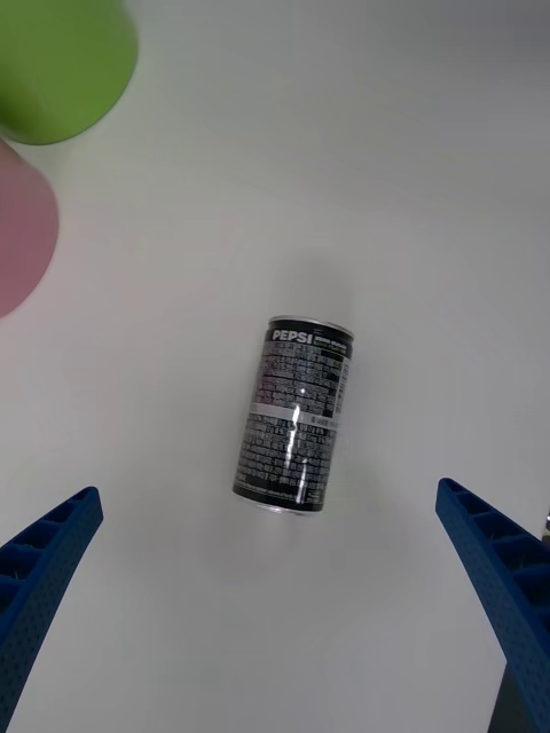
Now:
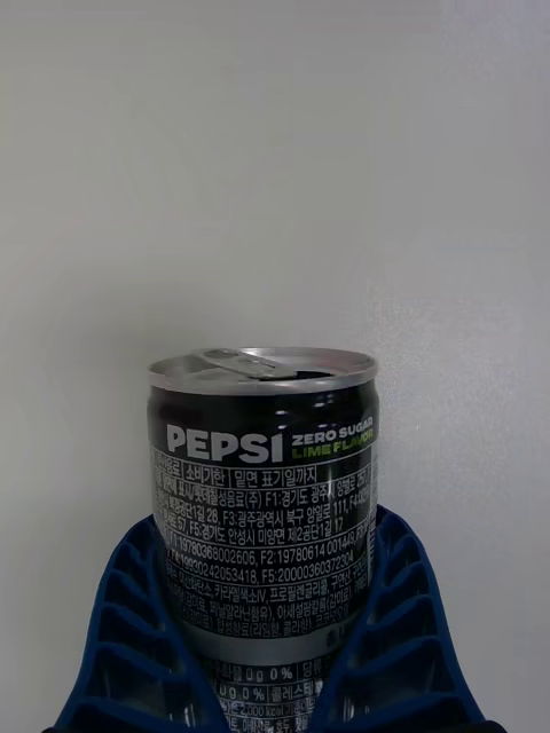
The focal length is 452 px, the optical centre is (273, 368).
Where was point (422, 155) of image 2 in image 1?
[393, 240]
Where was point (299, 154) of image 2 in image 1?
[334, 233]
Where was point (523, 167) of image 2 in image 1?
[442, 250]
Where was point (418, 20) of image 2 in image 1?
[400, 177]
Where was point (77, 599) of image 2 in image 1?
[188, 438]
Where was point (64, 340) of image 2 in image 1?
[205, 309]
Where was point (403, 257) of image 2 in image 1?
[377, 287]
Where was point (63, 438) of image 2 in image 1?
[196, 356]
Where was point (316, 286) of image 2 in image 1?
[332, 297]
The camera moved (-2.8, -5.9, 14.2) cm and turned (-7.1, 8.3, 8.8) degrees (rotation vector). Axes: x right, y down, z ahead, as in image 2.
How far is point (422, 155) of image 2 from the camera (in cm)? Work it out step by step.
Same point in image 1: (393, 240)
Lens distortion: small
With the camera's turn undone = (393, 240) rotated by (7.1, -8.3, -8.8) degrees = (304, 169)
Parallax in x = 304 − 422 = -118 px
Pixels from centre = 304 − 273 = 31 px
Depth = (focal length × move right − pixels from centre × move ahead) / parallax = (452 × (-2.8) − 31 × 14.2) / (-118) = (-1265.6 − 440.2) / (-118) = -1705.8 / (-118) = 14.5 cm
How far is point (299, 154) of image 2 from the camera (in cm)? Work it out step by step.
Same point in image 1: (334, 233)
Lens distortion: small
With the camera's turn undone = (334, 233) rotated by (7.1, -8.3, -8.8) degrees = (243, 167)
Parallax in x = 243 − 299 = -56 px
Pixels from centre = 243 − 273 = -30 px
Depth = (focal length × move right − pixels from centre × move ahead) / parallax = (452 × (-2.8) − (-30) × 14.2) / (-56) = (-1265.6 − (-426)) / (-56) = -839.6 / (-56) = 15.0 cm
